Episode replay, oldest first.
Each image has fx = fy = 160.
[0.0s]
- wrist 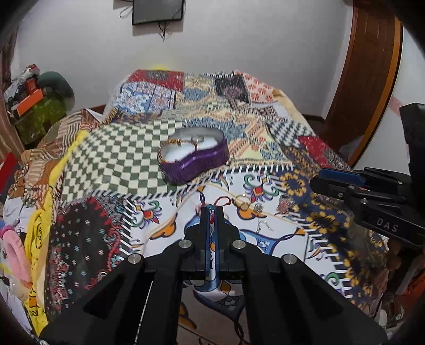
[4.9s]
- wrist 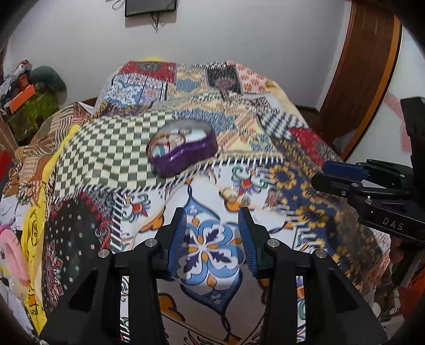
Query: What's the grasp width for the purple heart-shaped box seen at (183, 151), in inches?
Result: ~3.8 in.
